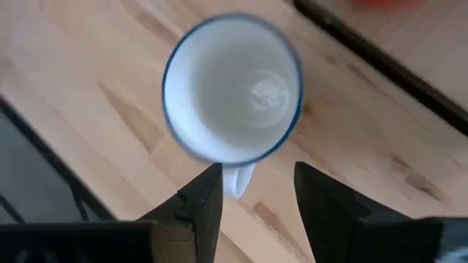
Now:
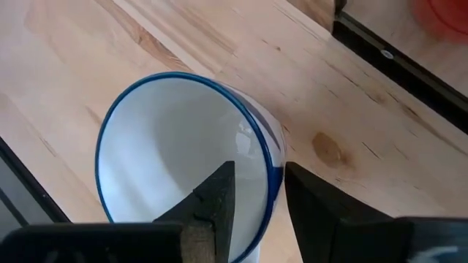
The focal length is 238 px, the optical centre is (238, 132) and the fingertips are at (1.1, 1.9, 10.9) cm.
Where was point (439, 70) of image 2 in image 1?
[361, 28]
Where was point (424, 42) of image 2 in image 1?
[348, 9]
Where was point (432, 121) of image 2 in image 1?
[369, 74]
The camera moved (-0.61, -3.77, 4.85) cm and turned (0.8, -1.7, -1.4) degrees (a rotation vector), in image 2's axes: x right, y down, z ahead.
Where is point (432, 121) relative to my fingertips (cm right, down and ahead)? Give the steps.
In image 1: (369, 74)
Lens distortion: small
Corrected for the turn = (369, 74) rotated by (-0.8, 1.7, 1.4) degrees = (379, 80)
Parallax in x = 379 - 432 = -53 px
Pixels from centre = 379 - 238 = 141 px
Depth = (focal length * move right - pixels from centre * move ahead) / parallax = (238 * (-0.61) - 141 * 4.85) / (-53) = (-145.18 - 683.85) / (-53) = -829.03 / (-53) = 15.6 cm
Right of the camera: about 12.9 cm
Down from the camera: about -0.8 cm
From the fingertips = (right, down, depth) - fingertips = (12.9, -0.8, 15.6) - (1.1, 1.9, 10.9) = (11.8, -2.7, 4.7) cm
Between the fingers? no
